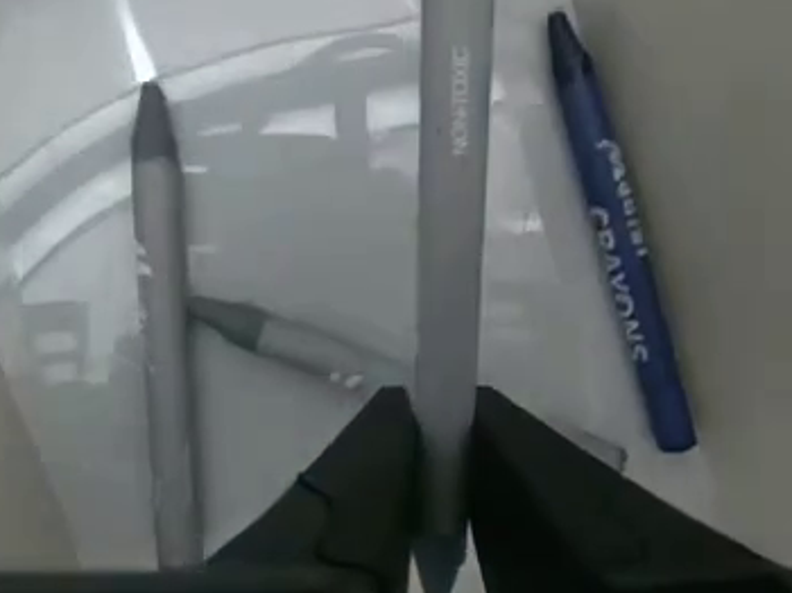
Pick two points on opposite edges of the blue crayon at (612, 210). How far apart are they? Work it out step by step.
Actual span ≈ 8.7 cm
Opposite edges: (558, 11), (678, 450)
Span in pixels = sqrt((678 - 558)^2 + (450 - 11)^2) = 455 px
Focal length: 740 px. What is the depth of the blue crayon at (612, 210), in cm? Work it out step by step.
Distance = focal length * actual span / span in pixels = 740 * 8.7 / 455 = 14.1 cm
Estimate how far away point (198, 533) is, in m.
0.14
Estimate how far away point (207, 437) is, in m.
0.14
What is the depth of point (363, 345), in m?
0.14
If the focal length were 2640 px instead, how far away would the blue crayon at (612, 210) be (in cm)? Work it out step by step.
Distance = focal length * actual span / span in pixels = 2640 * 8.7 / 455 = 50.5 cm
